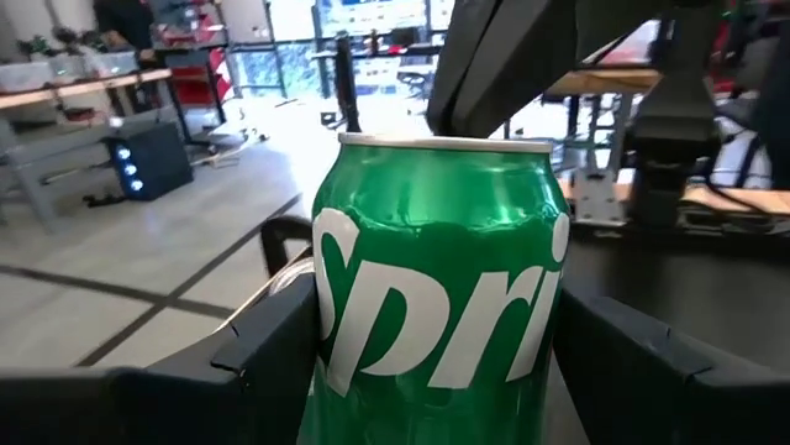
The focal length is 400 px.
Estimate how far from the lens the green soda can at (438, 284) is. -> 8 centimetres.
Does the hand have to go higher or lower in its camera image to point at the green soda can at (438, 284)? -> Up.
